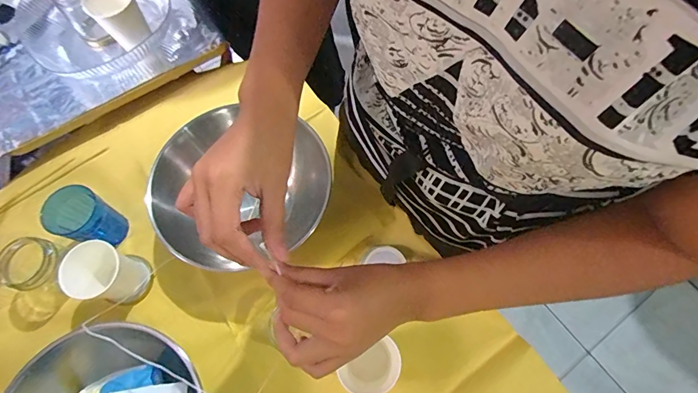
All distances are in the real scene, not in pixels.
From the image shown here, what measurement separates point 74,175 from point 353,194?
45.1 centimetres

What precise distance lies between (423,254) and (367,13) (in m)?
0.395

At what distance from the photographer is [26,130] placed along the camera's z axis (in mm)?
646

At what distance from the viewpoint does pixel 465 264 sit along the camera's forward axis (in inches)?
13.32

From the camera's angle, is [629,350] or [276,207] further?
[629,350]

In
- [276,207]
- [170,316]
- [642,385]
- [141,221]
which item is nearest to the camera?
[276,207]

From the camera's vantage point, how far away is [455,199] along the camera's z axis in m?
0.374

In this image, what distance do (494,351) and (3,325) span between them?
27.09 inches

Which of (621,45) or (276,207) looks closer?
(621,45)

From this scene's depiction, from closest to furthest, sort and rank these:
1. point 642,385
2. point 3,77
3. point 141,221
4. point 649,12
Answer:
point 649,12
point 141,221
point 3,77
point 642,385

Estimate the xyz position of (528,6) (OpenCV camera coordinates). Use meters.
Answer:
(0.084, -0.089, 0.184)

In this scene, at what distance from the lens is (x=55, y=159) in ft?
2.195

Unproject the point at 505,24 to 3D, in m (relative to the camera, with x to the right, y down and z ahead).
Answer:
(0.078, -0.085, 0.195)

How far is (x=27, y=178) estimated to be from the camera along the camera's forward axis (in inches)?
25.69

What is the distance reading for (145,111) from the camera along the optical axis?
0.694 metres

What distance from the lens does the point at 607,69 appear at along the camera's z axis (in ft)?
0.563

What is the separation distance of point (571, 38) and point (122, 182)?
26.62 inches

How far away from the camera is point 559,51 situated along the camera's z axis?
18.3 centimetres

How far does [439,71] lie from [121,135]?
24.54 inches

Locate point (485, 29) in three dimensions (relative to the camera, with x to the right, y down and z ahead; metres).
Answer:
(0.071, -0.086, 0.203)

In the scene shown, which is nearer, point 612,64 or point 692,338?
point 612,64

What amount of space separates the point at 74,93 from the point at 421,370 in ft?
2.289

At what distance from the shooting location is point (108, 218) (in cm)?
58.4
